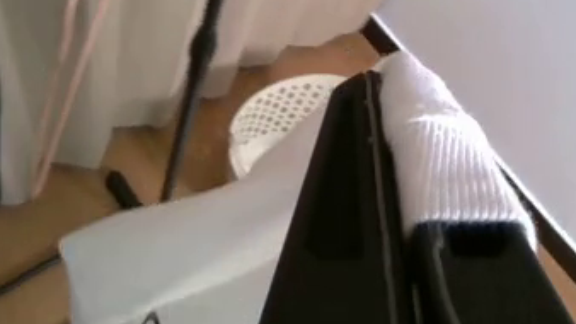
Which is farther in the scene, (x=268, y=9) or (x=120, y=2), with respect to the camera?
(x=268, y=9)

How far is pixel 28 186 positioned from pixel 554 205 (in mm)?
1431

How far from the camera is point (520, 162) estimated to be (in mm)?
1675

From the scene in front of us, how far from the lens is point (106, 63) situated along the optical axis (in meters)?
1.151

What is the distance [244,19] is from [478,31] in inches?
27.80

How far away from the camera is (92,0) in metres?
0.904

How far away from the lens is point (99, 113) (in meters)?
1.257

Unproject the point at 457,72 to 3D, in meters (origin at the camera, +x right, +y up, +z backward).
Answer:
(0.529, 0.281, -1.693)

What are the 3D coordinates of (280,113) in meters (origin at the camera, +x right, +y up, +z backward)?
(-0.018, 0.131, -1.481)

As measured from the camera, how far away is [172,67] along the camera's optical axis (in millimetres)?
1284

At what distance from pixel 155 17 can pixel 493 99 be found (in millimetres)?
1028

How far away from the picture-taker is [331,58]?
1.837 metres

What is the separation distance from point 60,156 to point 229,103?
487 mm

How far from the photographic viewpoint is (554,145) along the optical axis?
1.550 m

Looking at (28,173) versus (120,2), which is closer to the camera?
(120,2)

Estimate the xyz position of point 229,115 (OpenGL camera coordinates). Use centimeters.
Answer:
(-16.5, 13.9, -162.5)

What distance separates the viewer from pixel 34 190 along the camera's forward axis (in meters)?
1.368

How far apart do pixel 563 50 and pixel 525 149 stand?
35.2cm

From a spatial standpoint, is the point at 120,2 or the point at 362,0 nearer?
the point at 120,2

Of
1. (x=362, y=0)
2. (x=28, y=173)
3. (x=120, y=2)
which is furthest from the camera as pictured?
(x=362, y=0)

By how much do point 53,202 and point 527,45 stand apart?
1278 mm

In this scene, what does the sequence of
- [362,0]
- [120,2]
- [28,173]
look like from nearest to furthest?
[120,2]
[28,173]
[362,0]

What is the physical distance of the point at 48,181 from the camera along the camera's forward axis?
1.411 metres
